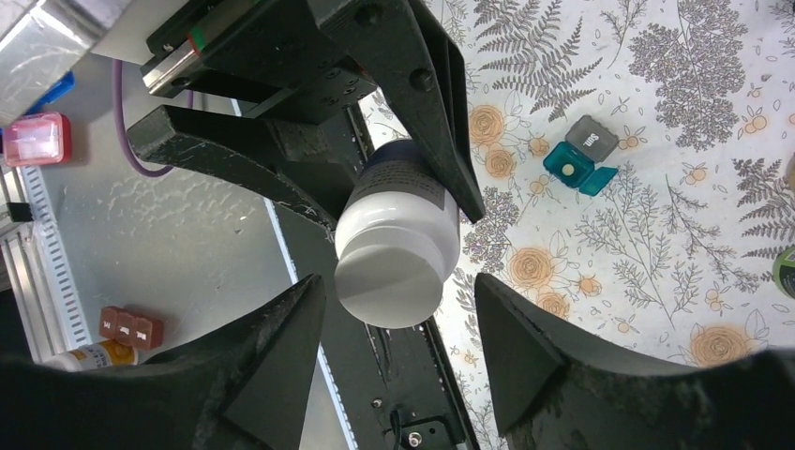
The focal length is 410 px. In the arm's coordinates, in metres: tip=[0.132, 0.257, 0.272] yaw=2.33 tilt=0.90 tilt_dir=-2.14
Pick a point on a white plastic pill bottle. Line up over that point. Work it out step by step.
White plastic pill bottle: at (396, 238)
Going straight down, the gripper lands at: (399, 279)
Offset right in the image ≈ 0.002 m
Offset up in the image ≈ 0.016 m
Image right, in the arm's axes = (cos(yaw), sin(yaw)) = (cos(2.33), sin(2.33)) = (-0.688, 0.725)
Image up, in the arm's axes = (-sin(yaw), cos(yaw)) = (-0.725, -0.688)
Move = offset right · image right + offset up · image up = 0.002 · (-0.688, 0.725) + 0.016 · (-0.725, -0.688) = (-0.013, -0.010) m
New position = tip + move = (0.132, 0.257) + (-0.013, -0.010) = (0.119, 0.247) m
Distance to move = √((-0.013)² + (-0.010)²) = 0.016 m
Lined up before the move (within 0.02 m)? 0.016 < 0.02, so yes
